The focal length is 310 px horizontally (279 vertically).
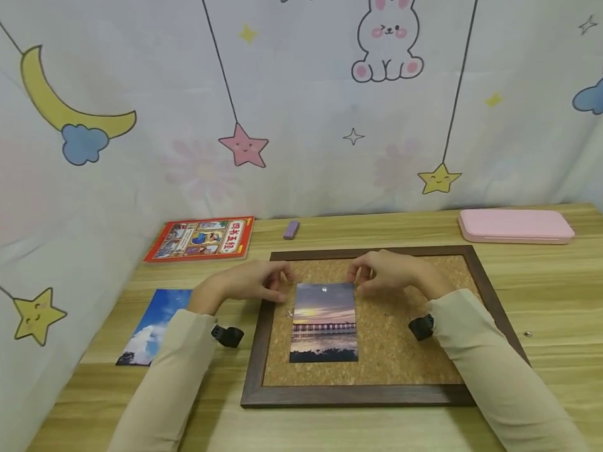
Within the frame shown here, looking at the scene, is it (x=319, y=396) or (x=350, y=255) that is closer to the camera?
(x=319, y=396)

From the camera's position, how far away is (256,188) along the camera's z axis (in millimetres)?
683

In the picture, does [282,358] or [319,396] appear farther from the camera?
[282,358]

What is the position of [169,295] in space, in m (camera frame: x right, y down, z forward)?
(-0.240, 0.142, 0.589)

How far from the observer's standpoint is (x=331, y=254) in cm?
60.7

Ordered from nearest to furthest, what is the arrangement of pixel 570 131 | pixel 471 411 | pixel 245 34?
pixel 471 411
pixel 245 34
pixel 570 131

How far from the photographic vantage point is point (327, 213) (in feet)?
2.404

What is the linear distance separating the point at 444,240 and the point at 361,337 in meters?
0.283

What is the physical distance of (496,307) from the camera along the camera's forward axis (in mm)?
472

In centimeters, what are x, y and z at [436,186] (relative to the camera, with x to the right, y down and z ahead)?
(28.7, -9.4, 63.1)

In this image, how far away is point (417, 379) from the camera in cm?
41.1

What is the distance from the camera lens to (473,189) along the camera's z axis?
2.106 ft

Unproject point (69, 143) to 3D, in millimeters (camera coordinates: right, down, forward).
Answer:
(-380, -151, 543)

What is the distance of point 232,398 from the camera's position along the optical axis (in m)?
0.437

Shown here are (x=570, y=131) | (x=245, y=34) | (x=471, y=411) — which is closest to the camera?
(x=471, y=411)

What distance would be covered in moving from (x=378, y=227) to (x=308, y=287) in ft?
0.723

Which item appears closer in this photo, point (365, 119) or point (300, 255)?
point (365, 119)

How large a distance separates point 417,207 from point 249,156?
0.394 m

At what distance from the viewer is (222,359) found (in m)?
0.485

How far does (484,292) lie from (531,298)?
0.262 feet

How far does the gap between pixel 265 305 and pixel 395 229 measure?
0.319 meters

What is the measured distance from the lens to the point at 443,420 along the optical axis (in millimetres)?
387

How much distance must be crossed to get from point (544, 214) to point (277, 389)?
2.057ft
